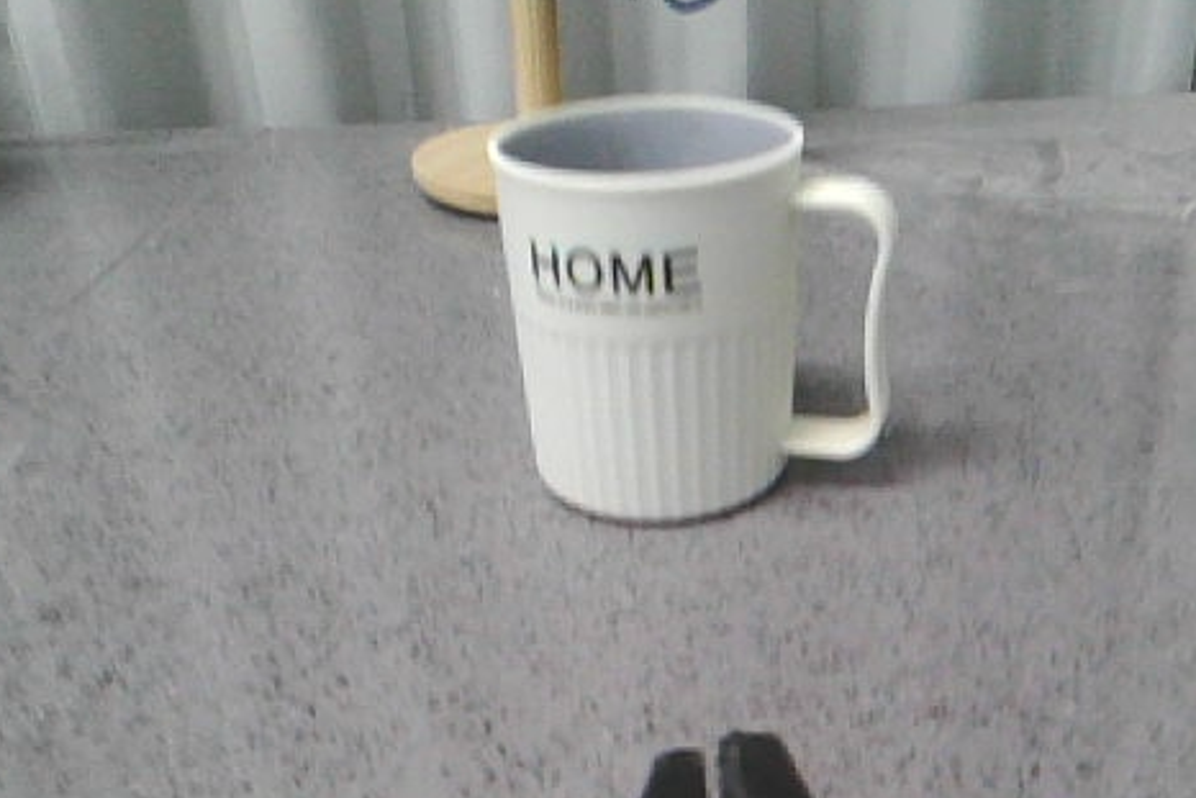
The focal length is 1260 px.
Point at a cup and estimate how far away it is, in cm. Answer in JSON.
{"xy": [650, 206], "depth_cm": 30.6}
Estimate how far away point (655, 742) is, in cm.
27.8
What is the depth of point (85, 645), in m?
0.31
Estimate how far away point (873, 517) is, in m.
0.36
